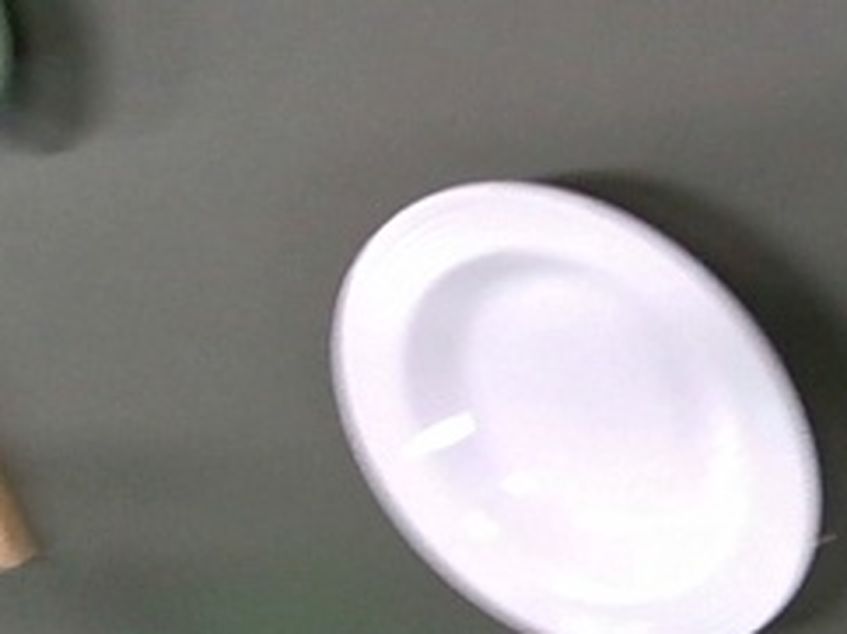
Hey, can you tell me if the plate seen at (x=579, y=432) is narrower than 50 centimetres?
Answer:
Yes.
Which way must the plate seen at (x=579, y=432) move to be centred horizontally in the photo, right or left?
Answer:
Left.
